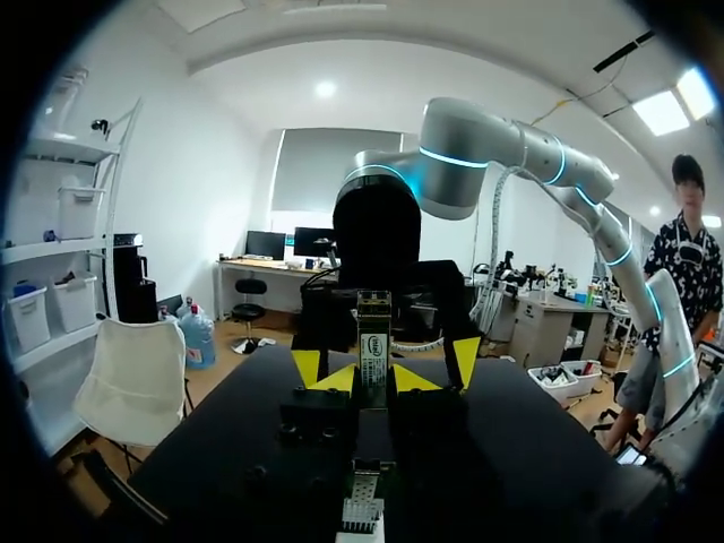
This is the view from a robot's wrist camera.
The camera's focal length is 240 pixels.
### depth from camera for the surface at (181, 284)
Estimated at 178.7 centimetres.

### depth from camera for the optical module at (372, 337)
Estimated at 10.7 centimetres.

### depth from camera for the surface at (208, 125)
Estimated at 164.4 centimetres.

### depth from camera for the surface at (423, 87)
Estimated at 167.0 centimetres.

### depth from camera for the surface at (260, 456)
Estimated at 21.6 centimetres.

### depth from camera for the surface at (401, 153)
Estimated at 32.1 centimetres.

